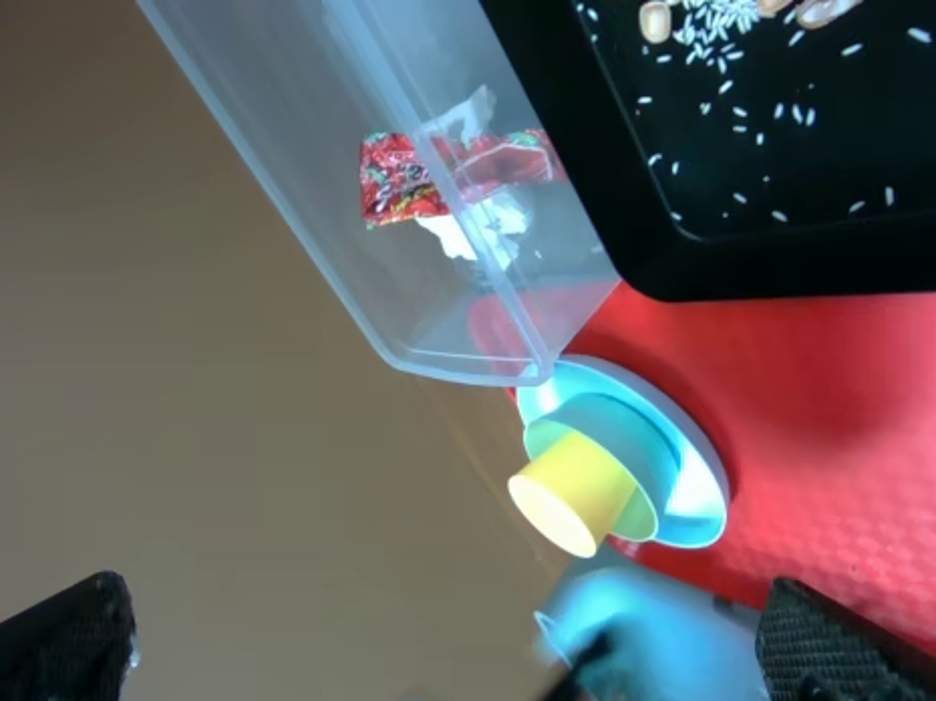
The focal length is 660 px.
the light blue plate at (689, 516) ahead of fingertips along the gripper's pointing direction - 31.4 centimetres
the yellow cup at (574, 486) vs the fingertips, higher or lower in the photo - higher
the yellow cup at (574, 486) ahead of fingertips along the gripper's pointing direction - 28.8 centimetres
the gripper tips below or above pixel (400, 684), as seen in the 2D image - above
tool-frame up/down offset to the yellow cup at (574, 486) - down by 18.5 centimetres
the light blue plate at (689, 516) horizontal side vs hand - right
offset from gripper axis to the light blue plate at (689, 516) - right by 17.6 centimetres and down by 22.9 centimetres
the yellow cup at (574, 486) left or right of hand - right
